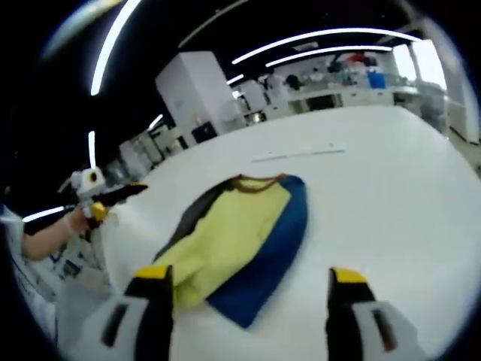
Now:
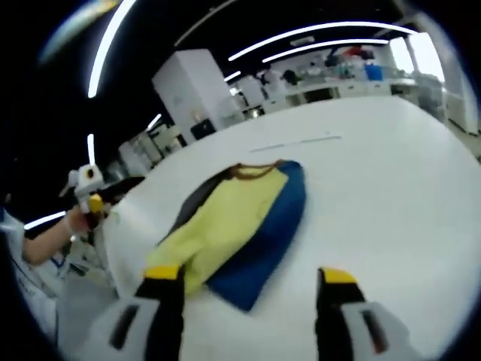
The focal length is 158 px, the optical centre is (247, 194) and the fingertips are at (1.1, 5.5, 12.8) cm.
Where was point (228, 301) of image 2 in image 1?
[228, 318]
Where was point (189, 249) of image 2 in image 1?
[189, 264]
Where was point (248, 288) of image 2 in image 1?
[247, 307]
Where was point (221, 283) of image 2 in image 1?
[222, 301]
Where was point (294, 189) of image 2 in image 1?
[296, 207]
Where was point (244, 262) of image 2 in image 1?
[247, 282]
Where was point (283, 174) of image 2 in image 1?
[286, 190]
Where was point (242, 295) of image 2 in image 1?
[242, 313]
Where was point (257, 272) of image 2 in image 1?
[259, 292]
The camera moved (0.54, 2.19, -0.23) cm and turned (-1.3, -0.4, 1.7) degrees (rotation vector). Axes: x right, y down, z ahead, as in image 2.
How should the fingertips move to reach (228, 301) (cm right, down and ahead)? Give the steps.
Same point in image 1: (228, 318)
Lens distortion: too large to triangulate
Depth by eye: about 14.3 cm
Right of the camera: about -2.1 cm
Down from the camera: about 11.7 cm
From the fingertips = (right, down, depth) - fingertips = (-2.1, 11.7, 14.3) - (1.1, 5.5, 12.8) = (-3.2, 6.2, 1.5) cm
Between the fingers? no
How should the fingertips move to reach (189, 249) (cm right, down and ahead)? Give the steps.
Same point in image 1: (189, 264)
Lens distortion: too large to triangulate
Depth by eye: about 18.1 cm
Right of the camera: about -7.5 cm
Down from the camera: about 6.9 cm
From the fingertips = (right, down, depth) - fingertips = (-7.5, 6.9, 18.1) - (1.1, 5.5, 12.8) = (-8.6, 1.4, 5.3) cm
Between the fingers? no
